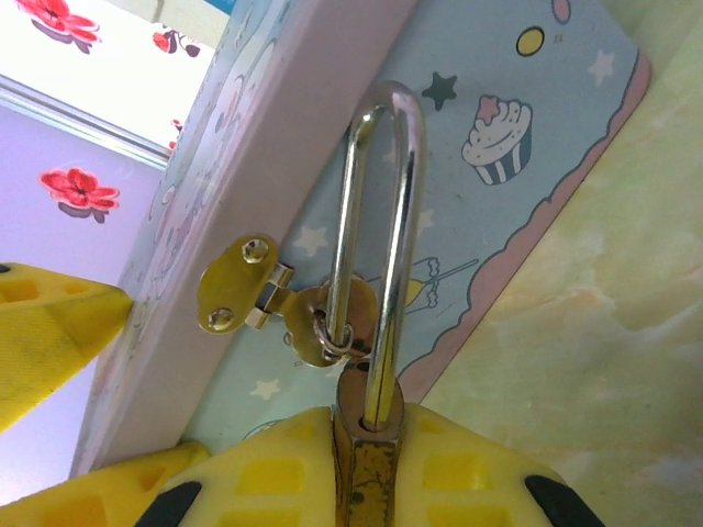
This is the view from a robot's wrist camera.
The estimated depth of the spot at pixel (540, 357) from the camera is 9.7 centimeters.
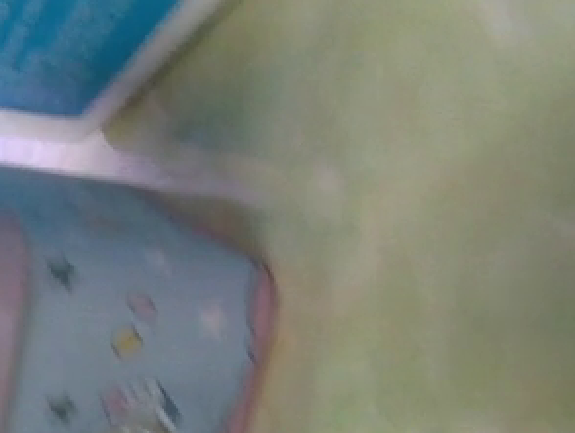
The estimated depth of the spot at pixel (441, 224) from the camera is 13.6 centimeters.
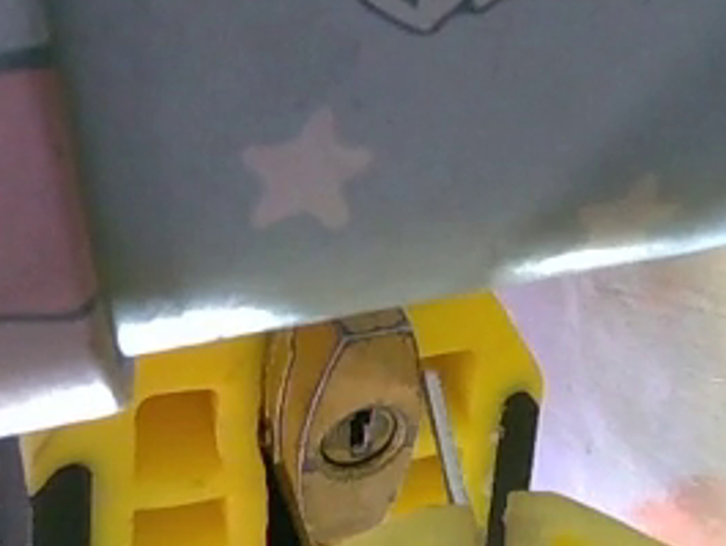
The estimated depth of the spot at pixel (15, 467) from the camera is 12.0 centimeters.
